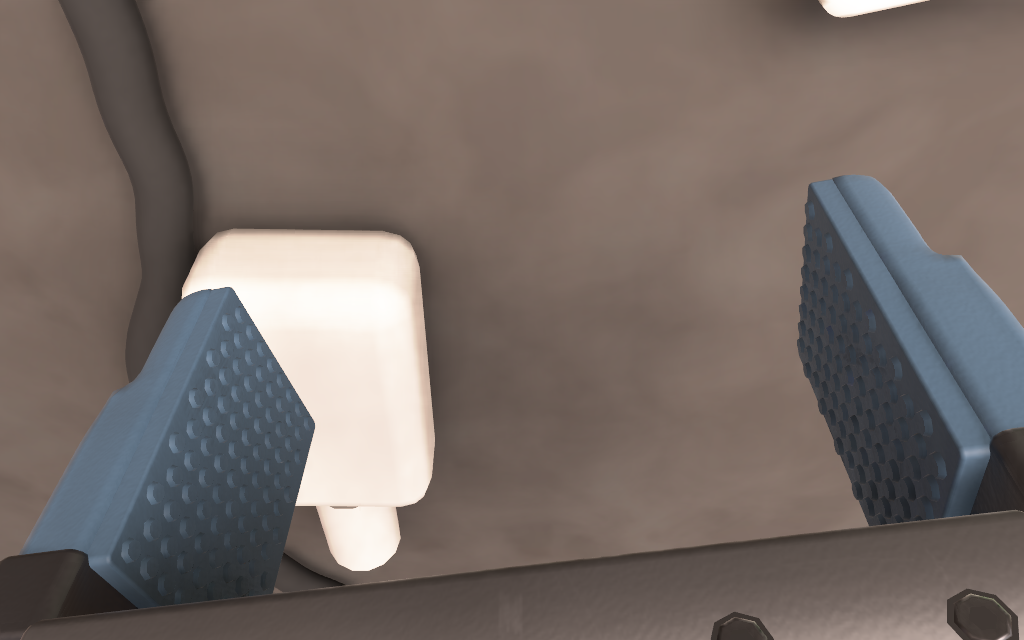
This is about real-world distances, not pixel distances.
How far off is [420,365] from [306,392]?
3.2cm

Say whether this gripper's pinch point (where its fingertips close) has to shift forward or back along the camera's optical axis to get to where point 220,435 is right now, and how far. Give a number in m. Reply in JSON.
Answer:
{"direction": "back", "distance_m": 0.017}

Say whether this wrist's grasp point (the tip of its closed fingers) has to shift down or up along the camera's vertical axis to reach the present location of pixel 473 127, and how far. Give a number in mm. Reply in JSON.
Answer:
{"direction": "up", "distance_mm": 48}

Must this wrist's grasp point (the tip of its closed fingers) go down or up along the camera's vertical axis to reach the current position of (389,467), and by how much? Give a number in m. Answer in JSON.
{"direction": "down", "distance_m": 0.045}

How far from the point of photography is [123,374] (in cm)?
24.9

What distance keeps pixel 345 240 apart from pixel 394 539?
137 mm

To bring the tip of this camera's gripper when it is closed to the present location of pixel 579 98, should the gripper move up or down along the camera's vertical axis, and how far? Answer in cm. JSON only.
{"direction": "up", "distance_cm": 5.3}

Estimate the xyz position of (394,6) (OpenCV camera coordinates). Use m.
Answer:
(-0.026, -0.069, 0.162)

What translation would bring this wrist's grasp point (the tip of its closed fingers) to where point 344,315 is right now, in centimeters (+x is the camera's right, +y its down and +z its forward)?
(-4.4, -0.1, 5.1)

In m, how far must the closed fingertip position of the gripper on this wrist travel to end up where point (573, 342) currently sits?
0.109

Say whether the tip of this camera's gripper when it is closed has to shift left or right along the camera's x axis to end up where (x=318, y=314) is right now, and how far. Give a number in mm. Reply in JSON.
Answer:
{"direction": "left", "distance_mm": 50}

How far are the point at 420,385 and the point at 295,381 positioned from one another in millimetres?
35

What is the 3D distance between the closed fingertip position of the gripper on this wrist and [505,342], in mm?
107

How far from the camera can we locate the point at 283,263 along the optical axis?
18.7 cm

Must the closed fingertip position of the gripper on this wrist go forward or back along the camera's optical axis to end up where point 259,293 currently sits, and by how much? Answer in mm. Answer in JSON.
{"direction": "forward", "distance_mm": 50}

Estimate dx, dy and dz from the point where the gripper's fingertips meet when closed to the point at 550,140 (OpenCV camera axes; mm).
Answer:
(7, -45, 54)

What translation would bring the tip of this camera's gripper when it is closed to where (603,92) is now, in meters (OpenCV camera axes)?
(0.019, -0.055, 0.045)

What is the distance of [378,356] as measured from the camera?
19.1 cm

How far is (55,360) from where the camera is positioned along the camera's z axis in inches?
9.60

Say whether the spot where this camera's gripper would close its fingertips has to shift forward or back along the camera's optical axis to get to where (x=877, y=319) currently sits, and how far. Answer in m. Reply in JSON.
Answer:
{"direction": "back", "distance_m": 0.040}
